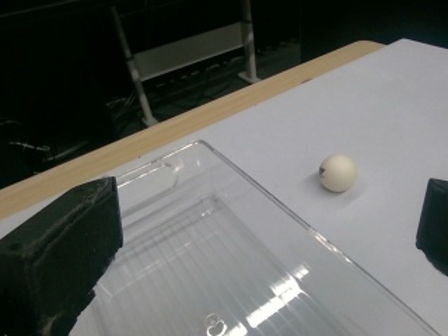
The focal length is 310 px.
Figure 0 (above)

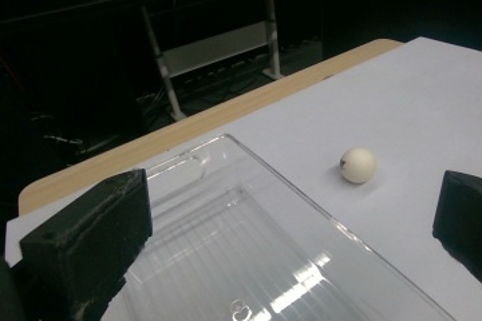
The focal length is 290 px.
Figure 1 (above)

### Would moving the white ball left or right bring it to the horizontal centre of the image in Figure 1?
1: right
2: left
2

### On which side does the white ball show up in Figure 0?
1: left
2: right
2

